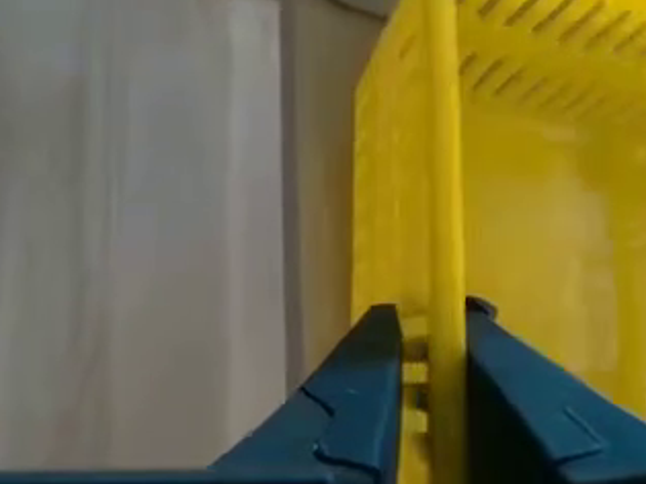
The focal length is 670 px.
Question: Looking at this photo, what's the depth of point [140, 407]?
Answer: The z-distance from the camera to point [140, 407] is 0.275 m.

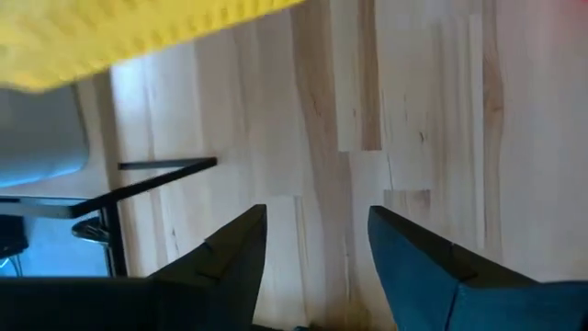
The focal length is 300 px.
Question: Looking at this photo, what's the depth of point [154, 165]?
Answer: The z-distance from the camera to point [154, 165] is 0.423 m.

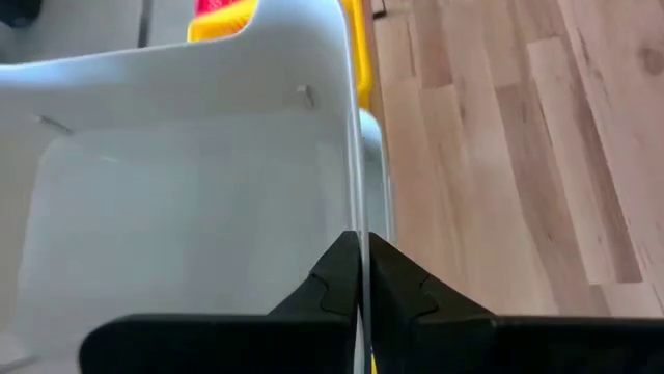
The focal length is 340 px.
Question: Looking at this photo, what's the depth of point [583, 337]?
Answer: The z-distance from the camera to point [583, 337] is 0.035 m.

